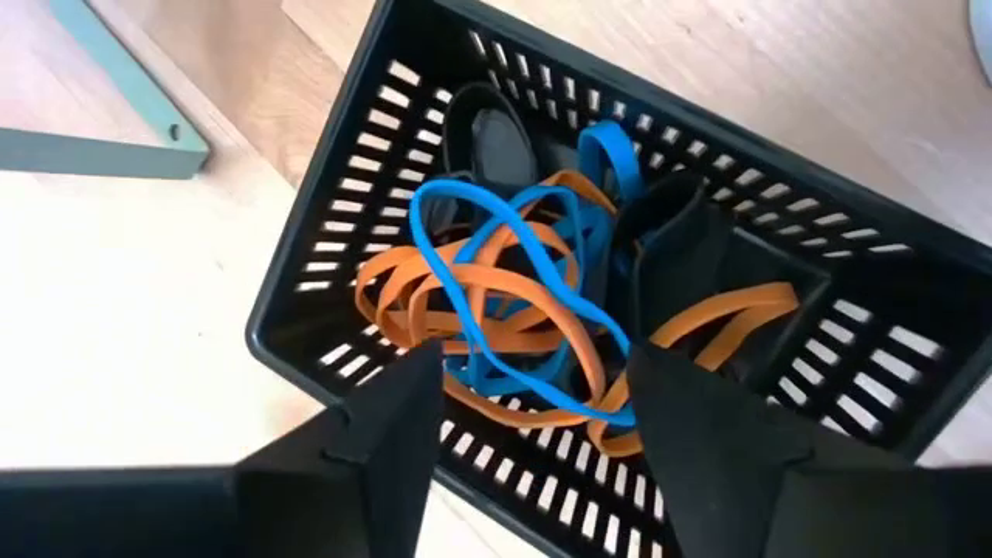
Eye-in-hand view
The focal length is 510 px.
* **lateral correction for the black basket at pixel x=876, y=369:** right
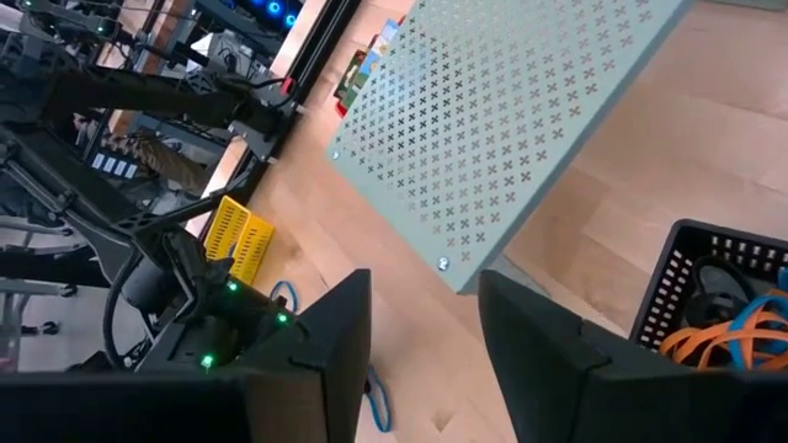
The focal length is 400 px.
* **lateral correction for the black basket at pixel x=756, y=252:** right
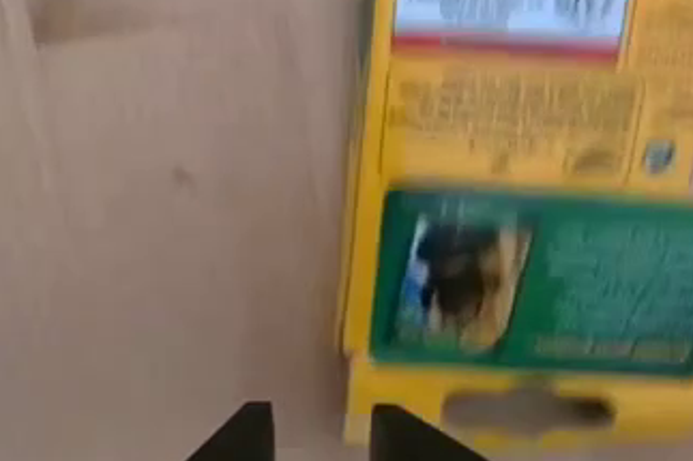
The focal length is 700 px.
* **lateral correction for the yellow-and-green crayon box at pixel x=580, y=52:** right
